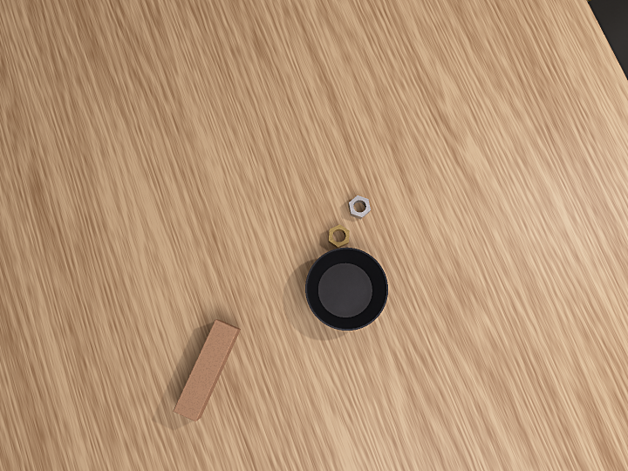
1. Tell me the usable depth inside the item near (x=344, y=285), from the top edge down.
25 millimetres
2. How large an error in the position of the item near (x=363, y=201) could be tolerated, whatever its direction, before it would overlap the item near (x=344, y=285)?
47 millimetres
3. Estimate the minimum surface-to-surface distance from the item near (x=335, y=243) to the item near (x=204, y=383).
156 millimetres
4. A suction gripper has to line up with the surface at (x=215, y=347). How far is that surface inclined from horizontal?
0°
